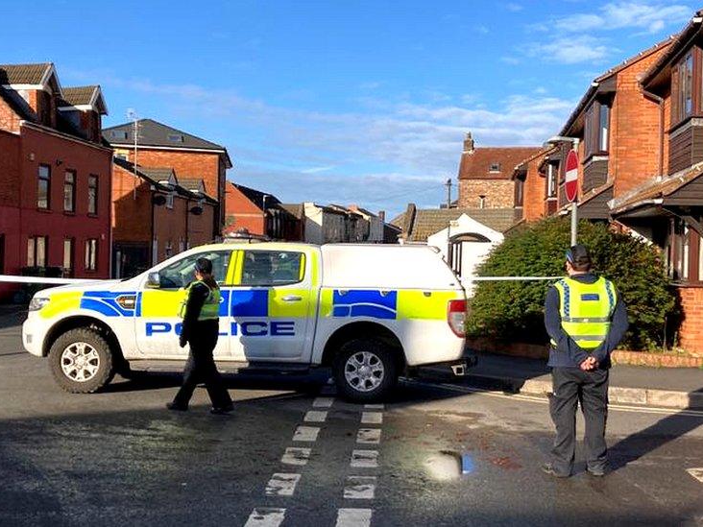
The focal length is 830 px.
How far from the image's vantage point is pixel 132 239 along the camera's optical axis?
4310cm

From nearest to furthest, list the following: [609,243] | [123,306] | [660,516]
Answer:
[660,516], [123,306], [609,243]

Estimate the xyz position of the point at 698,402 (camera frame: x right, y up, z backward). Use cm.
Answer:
(412, -166, -1017)

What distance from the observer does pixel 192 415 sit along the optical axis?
8579 mm

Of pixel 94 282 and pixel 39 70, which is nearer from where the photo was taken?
pixel 94 282

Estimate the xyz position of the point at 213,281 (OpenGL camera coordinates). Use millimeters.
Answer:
(-1458, -193, -8762)

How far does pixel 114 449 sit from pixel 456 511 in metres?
3.02

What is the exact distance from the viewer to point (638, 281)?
44.8ft

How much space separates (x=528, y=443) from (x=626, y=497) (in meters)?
1.75

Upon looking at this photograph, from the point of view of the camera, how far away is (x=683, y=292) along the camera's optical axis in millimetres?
14259

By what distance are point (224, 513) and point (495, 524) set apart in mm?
1729

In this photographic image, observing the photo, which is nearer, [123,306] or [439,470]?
[439,470]

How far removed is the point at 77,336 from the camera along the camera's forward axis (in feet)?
31.0

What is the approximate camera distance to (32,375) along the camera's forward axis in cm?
1080

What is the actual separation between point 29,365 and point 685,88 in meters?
12.2

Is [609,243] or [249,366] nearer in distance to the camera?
[249,366]

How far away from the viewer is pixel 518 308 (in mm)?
14188

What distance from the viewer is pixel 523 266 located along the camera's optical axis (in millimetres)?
14573

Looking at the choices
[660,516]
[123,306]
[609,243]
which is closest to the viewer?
[660,516]

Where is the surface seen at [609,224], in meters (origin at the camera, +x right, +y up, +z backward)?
(5.98, 0.92, -19.76)

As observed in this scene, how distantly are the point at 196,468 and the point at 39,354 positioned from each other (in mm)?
4061

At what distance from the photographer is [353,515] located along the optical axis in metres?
5.40

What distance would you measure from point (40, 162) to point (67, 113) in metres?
6.07
